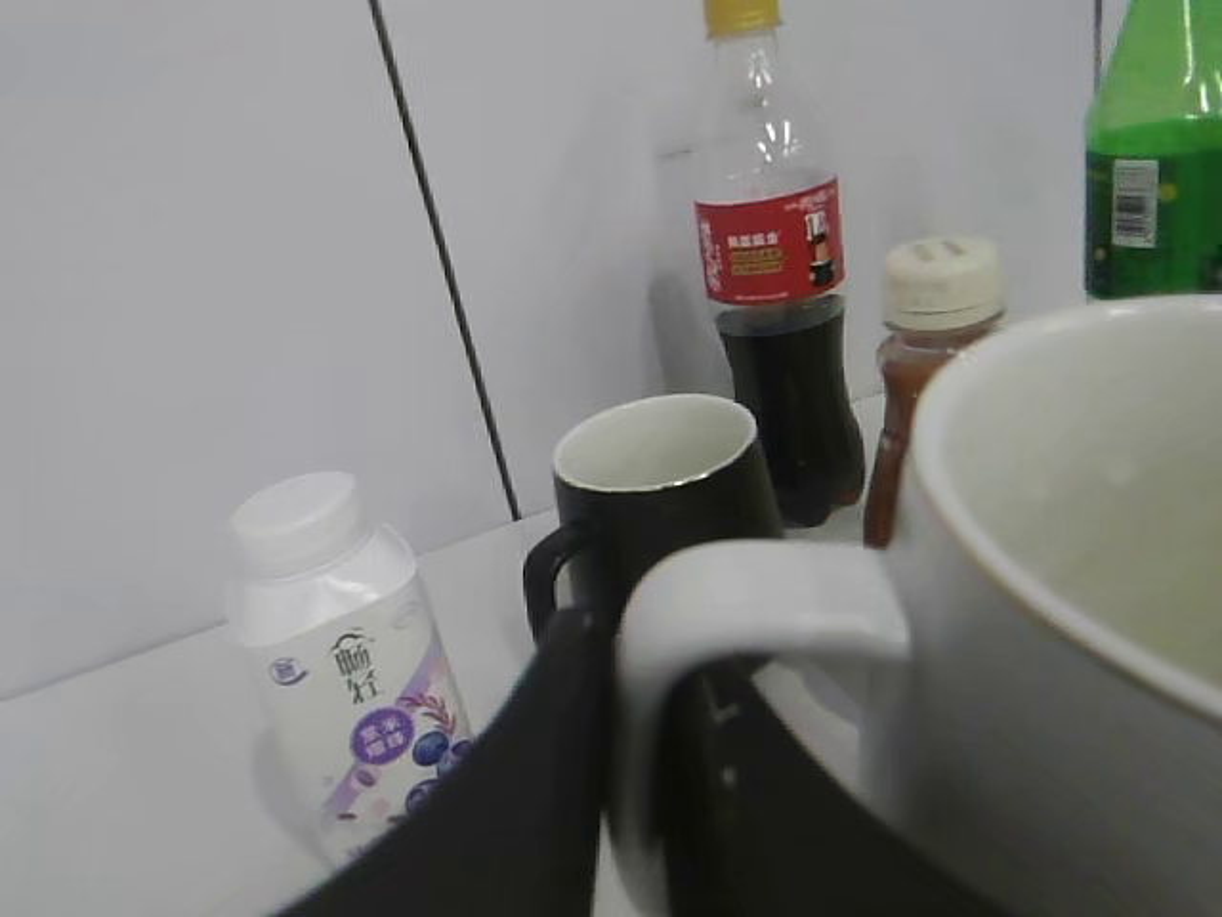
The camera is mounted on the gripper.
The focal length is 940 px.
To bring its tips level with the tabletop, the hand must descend 0.155 meters.
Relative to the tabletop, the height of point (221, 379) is 0.117 meters.
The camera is 0.234 meters above the tabletop.
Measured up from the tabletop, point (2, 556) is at 0.067 meters.
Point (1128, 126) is 0.159 meters above the tabletop.
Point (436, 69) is 0.226 meters above the tabletop.
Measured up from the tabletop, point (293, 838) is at 0.000 meters.
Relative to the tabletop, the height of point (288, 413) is 0.093 meters.
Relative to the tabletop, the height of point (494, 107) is 0.205 meters.
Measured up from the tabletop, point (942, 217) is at 0.092 meters.
